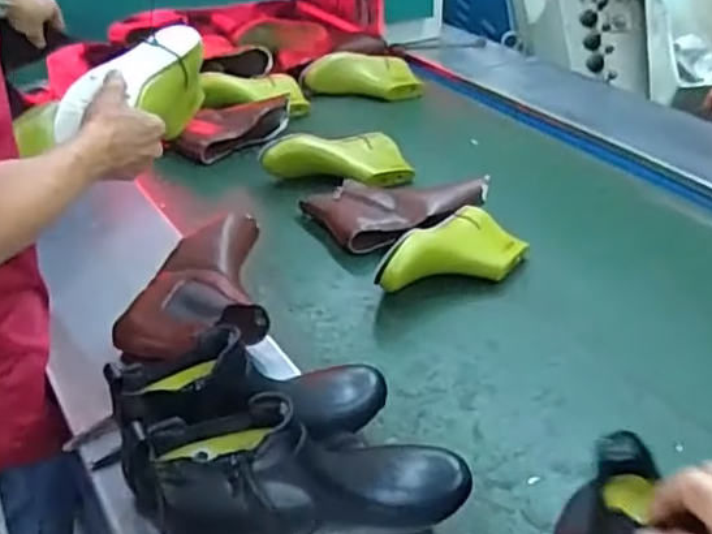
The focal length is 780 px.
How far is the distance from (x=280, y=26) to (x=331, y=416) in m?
1.31

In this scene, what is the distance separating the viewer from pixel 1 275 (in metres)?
0.71

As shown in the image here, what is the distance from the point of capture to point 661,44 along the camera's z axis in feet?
5.94

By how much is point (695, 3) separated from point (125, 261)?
60.32 inches

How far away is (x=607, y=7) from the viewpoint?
6.320 ft

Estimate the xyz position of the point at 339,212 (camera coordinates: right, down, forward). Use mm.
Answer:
(-24, -76, 1092)

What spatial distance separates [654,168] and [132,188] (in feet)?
2.78

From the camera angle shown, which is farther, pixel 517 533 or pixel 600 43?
pixel 600 43

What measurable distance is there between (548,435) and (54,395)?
1.677ft

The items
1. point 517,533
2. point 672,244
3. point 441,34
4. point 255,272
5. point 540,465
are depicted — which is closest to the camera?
point 517,533

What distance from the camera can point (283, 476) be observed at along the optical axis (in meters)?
0.57

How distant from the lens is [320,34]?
71.99 inches

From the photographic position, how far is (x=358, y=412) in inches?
27.40

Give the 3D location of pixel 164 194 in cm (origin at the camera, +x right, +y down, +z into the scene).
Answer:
(-29.3, -11.0, 117.4)

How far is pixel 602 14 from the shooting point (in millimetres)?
1933

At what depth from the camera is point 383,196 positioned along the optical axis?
1.12 m

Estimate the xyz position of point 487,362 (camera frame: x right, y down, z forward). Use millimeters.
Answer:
(150, 109, 893)

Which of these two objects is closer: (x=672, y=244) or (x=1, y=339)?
(x=1, y=339)

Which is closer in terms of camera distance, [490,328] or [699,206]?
[490,328]

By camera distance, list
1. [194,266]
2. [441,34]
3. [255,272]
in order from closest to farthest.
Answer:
1. [194,266]
2. [255,272]
3. [441,34]

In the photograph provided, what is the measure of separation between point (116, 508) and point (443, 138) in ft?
3.24

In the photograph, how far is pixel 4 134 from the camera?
0.71 m

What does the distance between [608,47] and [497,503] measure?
1.50 metres
